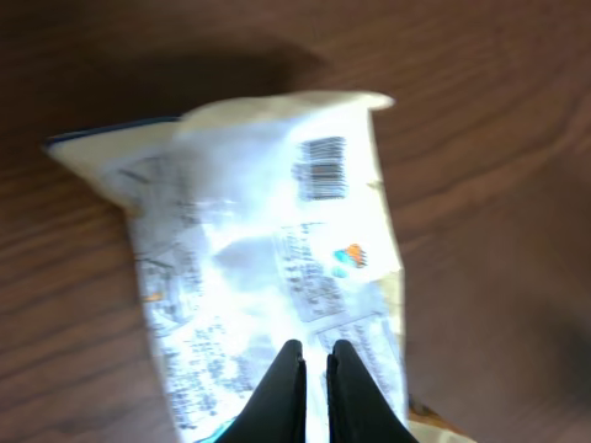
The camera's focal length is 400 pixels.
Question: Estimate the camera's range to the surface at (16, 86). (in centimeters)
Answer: 17.4 centimeters

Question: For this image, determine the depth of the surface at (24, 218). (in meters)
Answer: 0.173 meters

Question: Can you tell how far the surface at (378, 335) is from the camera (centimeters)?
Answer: 17.4 centimeters

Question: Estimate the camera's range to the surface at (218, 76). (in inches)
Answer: 7.9 inches

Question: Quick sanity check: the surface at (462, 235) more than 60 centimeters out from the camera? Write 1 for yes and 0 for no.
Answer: 0

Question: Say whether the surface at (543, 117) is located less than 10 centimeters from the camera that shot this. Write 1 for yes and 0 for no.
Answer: 0

